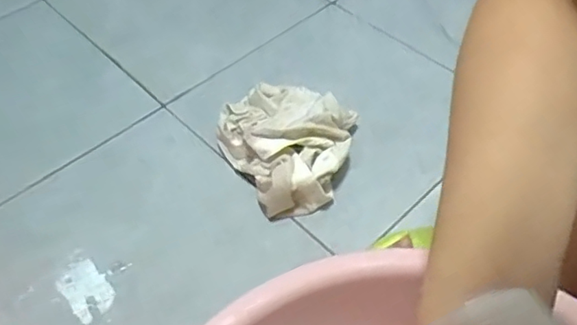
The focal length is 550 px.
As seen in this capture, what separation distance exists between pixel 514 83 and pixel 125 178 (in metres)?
0.42

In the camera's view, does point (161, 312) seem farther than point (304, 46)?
No

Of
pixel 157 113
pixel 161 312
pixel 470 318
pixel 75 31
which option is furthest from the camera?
pixel 75 31

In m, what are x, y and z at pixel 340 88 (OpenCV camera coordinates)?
(0.065, -0.092, 0.680)

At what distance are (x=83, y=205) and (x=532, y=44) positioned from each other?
0.44 m

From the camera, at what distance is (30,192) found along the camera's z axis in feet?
1.85

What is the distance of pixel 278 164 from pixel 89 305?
0.21 meters

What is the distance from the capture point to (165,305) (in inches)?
19.92

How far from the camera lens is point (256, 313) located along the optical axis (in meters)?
0.35

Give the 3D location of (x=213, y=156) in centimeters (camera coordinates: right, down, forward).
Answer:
(-8.3, -0.7, 60.3)

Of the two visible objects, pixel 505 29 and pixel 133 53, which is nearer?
pixel 505 29

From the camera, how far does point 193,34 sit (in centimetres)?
72.6

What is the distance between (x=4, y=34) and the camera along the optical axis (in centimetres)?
71.3

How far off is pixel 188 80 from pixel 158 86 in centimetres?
3.7

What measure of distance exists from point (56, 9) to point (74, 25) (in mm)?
46

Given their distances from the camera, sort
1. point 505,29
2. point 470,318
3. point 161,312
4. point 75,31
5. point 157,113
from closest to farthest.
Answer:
point 470,318, point 505,29, point 161,312, point 157,113, point 75,31

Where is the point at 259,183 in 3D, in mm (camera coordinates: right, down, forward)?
(-29, 21, 554)

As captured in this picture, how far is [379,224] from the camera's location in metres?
0.55

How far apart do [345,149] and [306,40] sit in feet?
0.73

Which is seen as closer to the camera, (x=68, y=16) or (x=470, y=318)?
(x=470, y=318)

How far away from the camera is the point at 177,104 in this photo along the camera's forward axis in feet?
2.17

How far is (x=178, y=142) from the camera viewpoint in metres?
0.61

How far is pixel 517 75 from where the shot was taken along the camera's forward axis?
28.2cm
